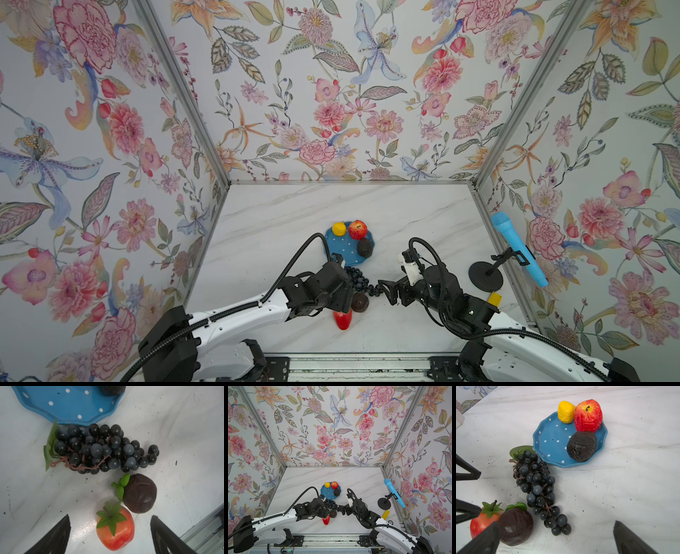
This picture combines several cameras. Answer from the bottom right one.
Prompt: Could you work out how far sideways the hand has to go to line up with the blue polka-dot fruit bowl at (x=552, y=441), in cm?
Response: Left: 1.4 centimeters.

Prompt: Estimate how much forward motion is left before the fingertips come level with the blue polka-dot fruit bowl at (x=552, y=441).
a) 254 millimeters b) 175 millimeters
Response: a)

